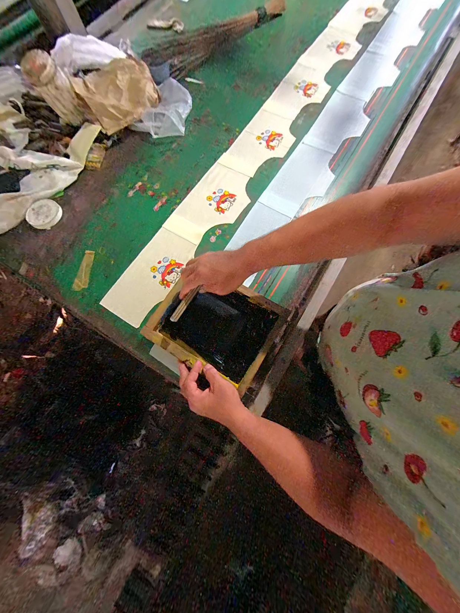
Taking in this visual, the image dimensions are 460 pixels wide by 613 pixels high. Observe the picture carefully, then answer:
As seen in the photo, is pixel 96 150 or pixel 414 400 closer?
pixel 414 400

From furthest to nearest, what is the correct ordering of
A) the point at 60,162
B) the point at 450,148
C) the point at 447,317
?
the point at 450,148, the point at 60,162, the point at 447,317

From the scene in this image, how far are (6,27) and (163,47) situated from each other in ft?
2.628

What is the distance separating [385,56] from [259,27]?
1.595 ft

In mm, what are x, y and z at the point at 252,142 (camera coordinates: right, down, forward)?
(72, -530, 675)

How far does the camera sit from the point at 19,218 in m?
0.592

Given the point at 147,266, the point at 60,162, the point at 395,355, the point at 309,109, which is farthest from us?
the point at 309,109

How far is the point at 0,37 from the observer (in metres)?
0.906

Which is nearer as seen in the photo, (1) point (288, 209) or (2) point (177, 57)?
(1) point (288, 209)

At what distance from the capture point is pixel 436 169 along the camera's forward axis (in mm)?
1695

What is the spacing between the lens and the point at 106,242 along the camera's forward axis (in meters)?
0.598

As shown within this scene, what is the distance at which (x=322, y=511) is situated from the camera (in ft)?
1.048

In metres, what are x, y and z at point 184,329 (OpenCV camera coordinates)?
(-0.110, 0.056, 0.503)

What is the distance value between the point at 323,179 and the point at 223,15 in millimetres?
1031

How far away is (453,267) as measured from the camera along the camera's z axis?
25.3 cm

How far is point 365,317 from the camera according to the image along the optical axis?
36.7cm

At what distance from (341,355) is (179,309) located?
1.060 ft

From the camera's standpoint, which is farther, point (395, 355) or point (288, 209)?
point (288, 209)

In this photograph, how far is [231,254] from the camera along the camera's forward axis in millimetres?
401

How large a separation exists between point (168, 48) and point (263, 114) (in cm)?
42.3

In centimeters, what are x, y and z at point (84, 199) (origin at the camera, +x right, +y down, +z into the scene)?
(-44.1, -32.4, 63.5)

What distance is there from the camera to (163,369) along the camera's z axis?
514 millimetres

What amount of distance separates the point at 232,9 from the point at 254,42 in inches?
12.36
